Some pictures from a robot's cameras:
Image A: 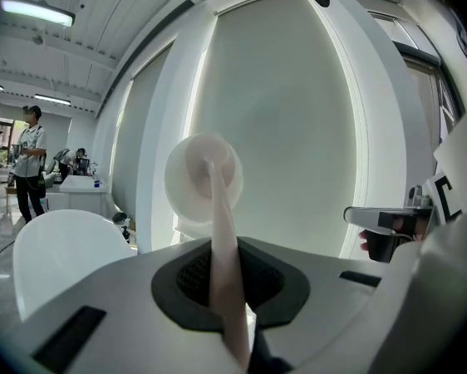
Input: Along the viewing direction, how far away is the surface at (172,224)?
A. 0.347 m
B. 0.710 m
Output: B. 0.710 m
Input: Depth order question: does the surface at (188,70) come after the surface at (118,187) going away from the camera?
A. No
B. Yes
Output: A. No
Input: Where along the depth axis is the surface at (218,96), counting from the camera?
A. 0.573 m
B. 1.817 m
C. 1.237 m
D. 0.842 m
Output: A. 0.573 m
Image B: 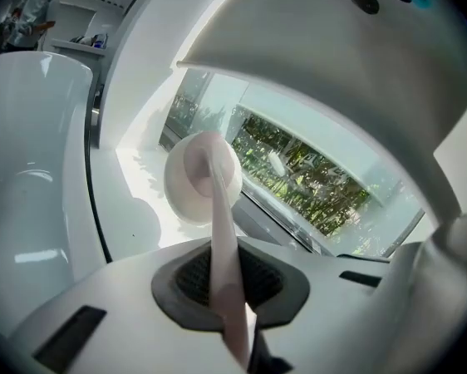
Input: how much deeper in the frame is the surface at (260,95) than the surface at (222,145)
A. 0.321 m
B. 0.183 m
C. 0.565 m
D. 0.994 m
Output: A. 0.321 m
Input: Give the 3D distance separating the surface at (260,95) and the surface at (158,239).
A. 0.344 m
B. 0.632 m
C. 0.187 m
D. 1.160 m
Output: B. 0.632 m
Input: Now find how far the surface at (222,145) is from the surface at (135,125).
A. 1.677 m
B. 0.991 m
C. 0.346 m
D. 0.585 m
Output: C. 0.346 m
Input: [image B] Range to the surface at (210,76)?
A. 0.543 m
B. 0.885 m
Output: A. 0.543 m
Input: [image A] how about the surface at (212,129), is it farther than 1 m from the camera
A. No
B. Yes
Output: A. No
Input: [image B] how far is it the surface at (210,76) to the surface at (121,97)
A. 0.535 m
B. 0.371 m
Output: A. 0.535 m
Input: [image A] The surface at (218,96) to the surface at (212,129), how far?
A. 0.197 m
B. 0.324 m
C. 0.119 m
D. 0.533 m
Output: A. 0.197 m
